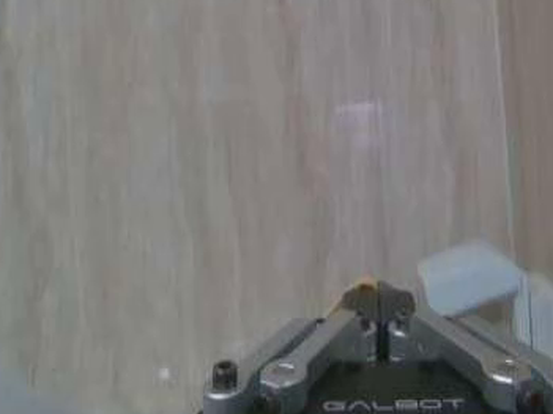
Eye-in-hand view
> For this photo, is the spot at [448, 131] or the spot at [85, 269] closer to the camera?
The spot at [448, 131].
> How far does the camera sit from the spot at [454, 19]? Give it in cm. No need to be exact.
About 63 cm.
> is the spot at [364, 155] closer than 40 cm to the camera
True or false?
False.
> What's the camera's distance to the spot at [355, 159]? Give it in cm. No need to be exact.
About 67 cm.
